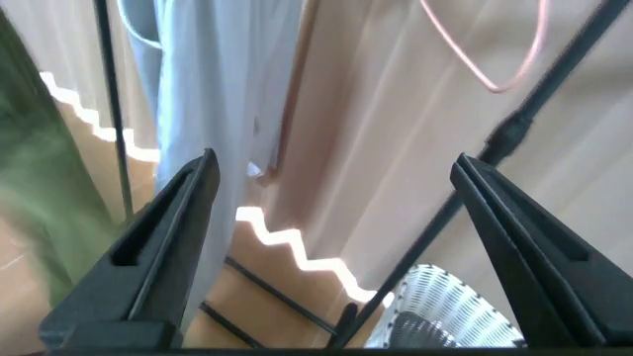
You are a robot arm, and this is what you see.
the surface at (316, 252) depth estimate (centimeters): 110
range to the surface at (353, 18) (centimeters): 63
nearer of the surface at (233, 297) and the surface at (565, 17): surface at (565, 17)
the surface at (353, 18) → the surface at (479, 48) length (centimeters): 24
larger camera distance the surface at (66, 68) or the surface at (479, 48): surface at (66, 68)
